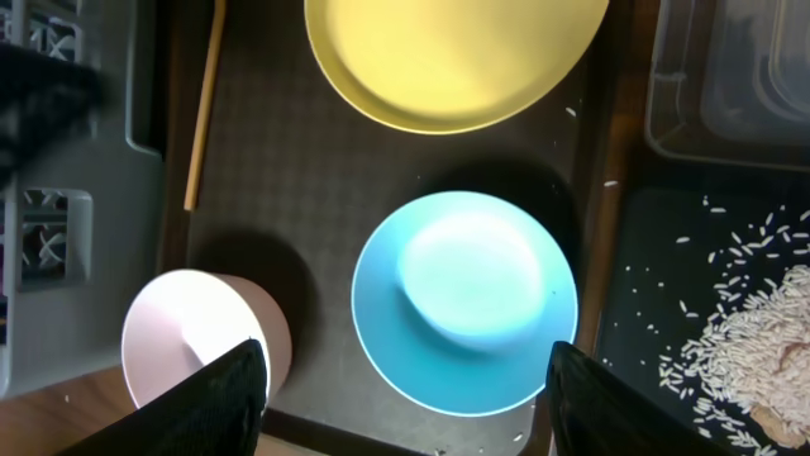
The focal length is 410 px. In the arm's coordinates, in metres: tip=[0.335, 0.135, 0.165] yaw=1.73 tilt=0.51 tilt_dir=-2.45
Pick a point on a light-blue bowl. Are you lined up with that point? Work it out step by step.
Light-blue bowl: at (465, 304)
Where the gripper would land: (476, 283)
Error right in the image ≈ -0.007 m
Error up in the image ≈ -0.014 m
Image right, in the arm's axes = (cos(yaw), sin(yaw)) = (cos(1.73), sin(1.73)) = (-0.159, 0.987)
Image up, in the arm's axes = (-sin(yaw), cos(yaw)) = (-0.987, -0.159)
Move = error right × image right + error up × image up = -0.007 × (-0.159, 0.987) + (-0.014) × (-0.987, -0.159) = (0.015, -0.005) m
New position = tip + move = (0.335, 0.135) + (0.015, -0.005) = (0.350, 0.130) m
Distance to move = √(0.015² + (-0.005)²) = 0.016 m
Lined up (within 0.02 m)? 0.016 < 0.02, so yes
